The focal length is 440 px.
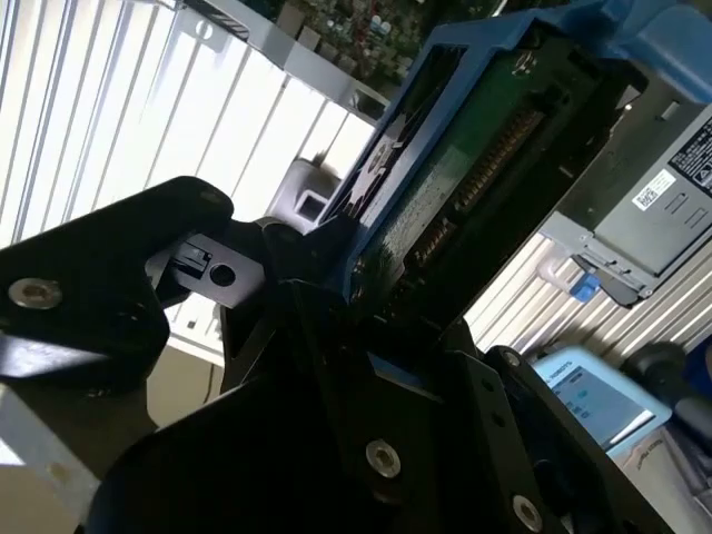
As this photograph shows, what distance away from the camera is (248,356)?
9.2 cm

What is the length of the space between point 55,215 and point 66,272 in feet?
1.557

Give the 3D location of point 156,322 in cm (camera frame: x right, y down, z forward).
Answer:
(-3.2, 0.8, 6.9)

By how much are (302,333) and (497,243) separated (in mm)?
48

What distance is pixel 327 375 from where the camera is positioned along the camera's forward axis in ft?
0.238

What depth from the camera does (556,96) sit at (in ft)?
0.284

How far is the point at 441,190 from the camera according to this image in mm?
102

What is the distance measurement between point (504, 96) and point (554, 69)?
0.011 metres

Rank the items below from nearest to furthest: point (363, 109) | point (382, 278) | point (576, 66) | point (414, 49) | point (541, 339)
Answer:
point (576, 66)
point (382, 278)
point (363, 109)
point (414, 49)
point (541, 339)

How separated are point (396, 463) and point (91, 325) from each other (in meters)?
0.049

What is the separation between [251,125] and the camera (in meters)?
0.415

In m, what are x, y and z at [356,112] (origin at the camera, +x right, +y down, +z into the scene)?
(0.000, -0.090, 0.249)

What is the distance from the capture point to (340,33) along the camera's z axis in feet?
1.167

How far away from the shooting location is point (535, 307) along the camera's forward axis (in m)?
0.526

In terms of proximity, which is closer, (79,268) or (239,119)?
(79,268)

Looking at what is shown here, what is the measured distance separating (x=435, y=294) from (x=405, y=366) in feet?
0.069

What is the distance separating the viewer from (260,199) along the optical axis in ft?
1.481

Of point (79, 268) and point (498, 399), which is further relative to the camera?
point (498, 399)

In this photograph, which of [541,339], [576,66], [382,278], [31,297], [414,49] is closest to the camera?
[31,297]

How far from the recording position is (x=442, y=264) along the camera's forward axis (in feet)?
0.326

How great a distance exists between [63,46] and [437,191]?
42.7cm

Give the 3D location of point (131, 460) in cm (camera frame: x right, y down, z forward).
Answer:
(-2.8, 2.4, 5.5)

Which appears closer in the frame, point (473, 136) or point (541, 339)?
point (473, 136)
